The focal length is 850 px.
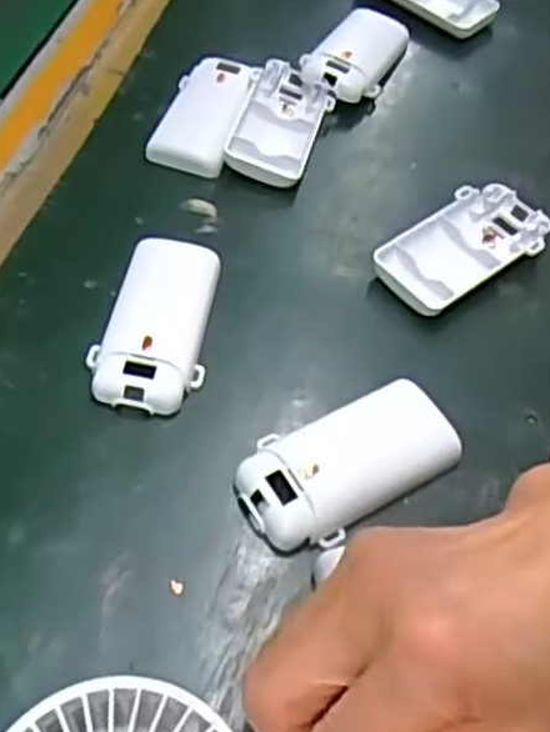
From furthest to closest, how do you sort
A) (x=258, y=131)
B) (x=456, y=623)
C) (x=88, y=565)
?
1. (x=258, y=131)
2. (x=88, y=565)
3. (x=456, y=623)

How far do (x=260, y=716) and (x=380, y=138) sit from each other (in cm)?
35.2

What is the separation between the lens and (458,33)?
1.867ft

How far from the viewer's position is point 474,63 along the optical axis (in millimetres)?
567

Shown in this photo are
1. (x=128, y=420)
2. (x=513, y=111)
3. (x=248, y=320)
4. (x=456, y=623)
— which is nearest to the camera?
(x=456, y=623)

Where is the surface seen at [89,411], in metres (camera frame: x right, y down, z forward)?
(-0.082, 0.020, 0.374)

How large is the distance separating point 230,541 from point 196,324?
0.333 ft

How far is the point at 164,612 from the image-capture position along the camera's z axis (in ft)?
1.072

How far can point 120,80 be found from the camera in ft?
1.661

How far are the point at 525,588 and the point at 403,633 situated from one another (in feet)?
0.125

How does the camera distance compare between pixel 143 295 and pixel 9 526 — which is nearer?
pixel 9 526

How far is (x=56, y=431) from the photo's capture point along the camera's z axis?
0.366 m

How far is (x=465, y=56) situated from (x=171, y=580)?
16.31 inches

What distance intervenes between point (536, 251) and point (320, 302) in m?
0.114

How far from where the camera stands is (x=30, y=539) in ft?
1.110

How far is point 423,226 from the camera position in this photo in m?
0.439

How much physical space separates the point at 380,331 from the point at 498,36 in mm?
297

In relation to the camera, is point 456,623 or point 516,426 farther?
point 516,426

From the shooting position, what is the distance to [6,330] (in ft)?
1.277

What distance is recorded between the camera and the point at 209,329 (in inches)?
15.73

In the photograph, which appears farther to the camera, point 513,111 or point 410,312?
point 513,111

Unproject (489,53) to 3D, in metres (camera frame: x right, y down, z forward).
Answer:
(0.148, -0.216, 0.574)

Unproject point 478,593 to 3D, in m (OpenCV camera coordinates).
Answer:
(0.054, 0.060, 0.238)
